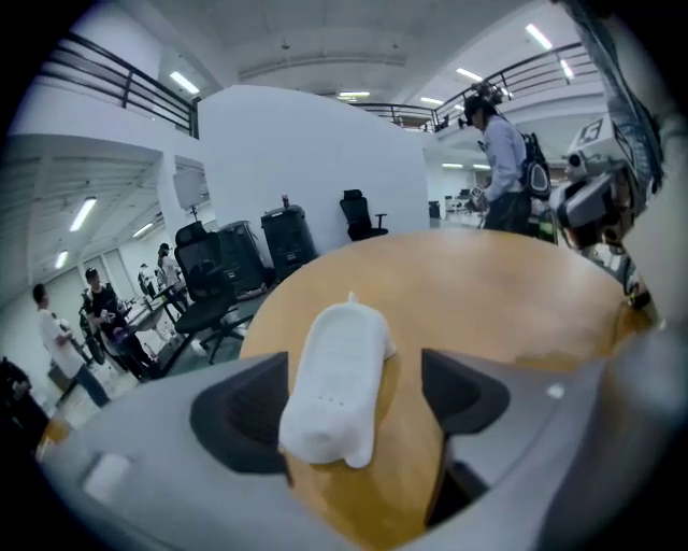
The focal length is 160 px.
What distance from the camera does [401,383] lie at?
154mm

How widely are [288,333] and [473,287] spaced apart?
0.354 m

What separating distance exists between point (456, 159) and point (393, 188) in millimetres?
3594

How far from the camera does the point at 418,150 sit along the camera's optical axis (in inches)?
99.76

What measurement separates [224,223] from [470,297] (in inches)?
128.33

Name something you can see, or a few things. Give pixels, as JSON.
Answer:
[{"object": "white obj", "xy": [339, 376]}]

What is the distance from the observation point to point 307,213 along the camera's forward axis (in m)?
2.565

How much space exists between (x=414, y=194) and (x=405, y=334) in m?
3.269

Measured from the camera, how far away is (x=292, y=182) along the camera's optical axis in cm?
236.0

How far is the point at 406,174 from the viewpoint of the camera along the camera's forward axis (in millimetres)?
2655

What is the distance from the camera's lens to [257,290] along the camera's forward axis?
6.703 feet

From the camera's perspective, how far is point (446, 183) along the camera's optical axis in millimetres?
4078

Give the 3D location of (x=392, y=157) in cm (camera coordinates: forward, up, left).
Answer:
(251.6, 213.1, -80.9)

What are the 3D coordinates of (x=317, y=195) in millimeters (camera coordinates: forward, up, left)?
(2504, 1322, 503)

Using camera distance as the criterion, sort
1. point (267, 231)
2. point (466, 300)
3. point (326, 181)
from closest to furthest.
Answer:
point (466, 300) → point (267, 231) → point (326, 181)

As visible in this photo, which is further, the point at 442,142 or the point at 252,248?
the point at 442,142

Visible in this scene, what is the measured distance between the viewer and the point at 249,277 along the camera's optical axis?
201.1cm

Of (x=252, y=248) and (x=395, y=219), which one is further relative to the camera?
(x=395, y=219)
